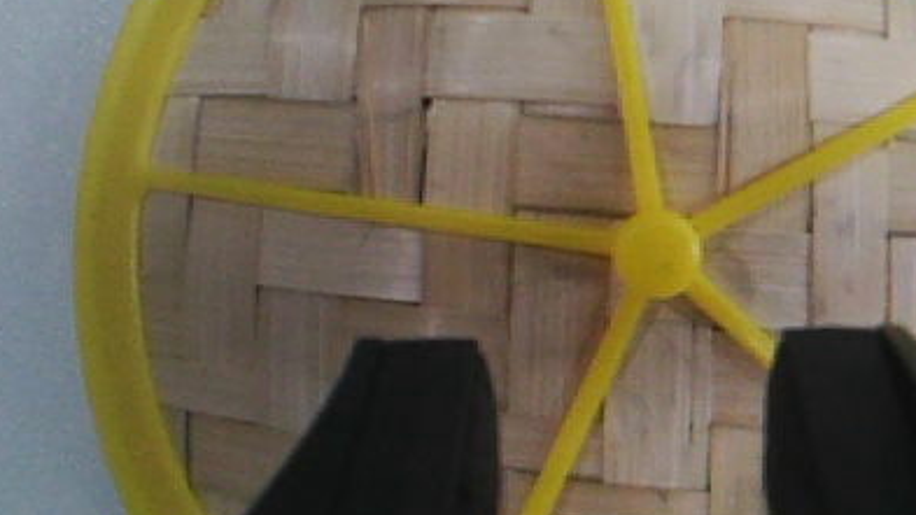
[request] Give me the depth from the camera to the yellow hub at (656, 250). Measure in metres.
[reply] approximately 0.186 metres
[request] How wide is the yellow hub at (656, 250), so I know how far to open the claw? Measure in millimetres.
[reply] approximately 14 millimetres
